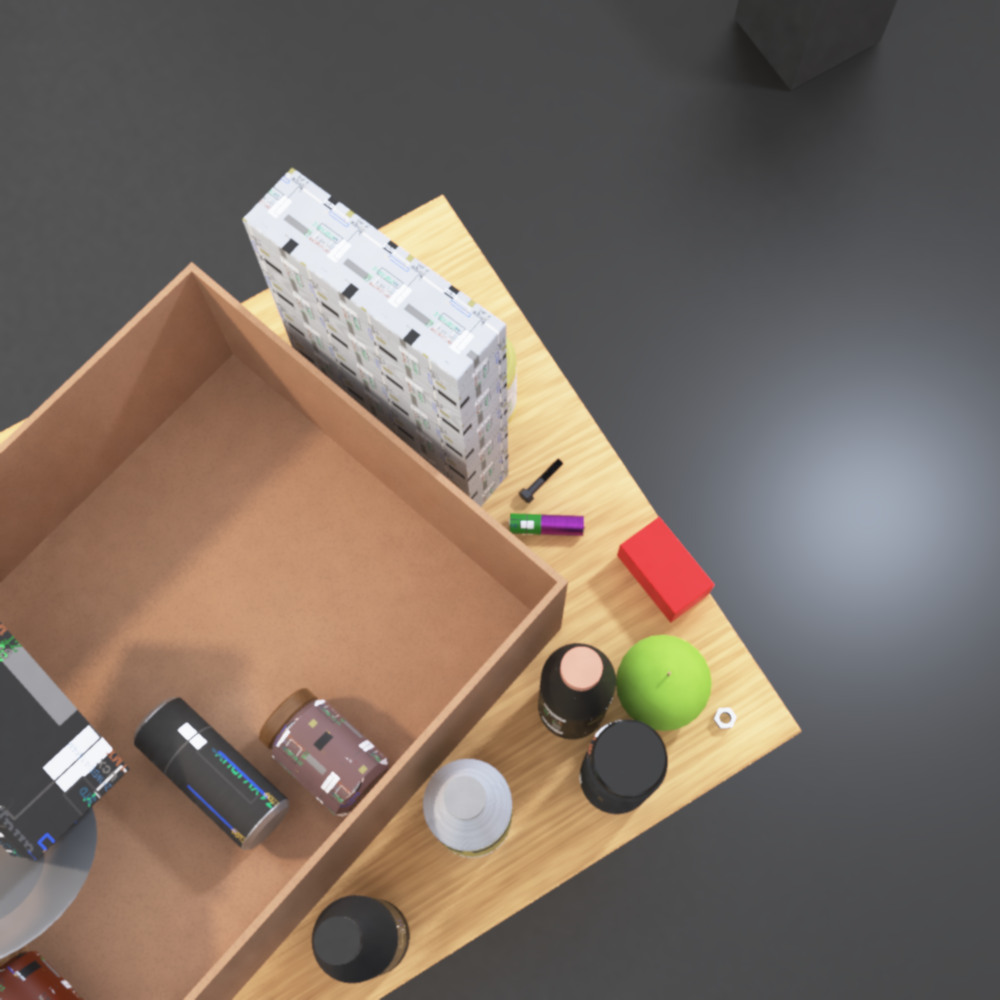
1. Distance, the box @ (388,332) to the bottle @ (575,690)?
0.30 m
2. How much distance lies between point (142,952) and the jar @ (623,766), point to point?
0.43 m
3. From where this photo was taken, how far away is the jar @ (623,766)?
0.99 m
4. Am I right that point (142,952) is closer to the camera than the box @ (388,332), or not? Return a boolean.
false
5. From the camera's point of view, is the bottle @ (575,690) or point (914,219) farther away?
point (914,219)
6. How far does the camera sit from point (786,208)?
2.16 m
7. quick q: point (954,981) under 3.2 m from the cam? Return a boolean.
true
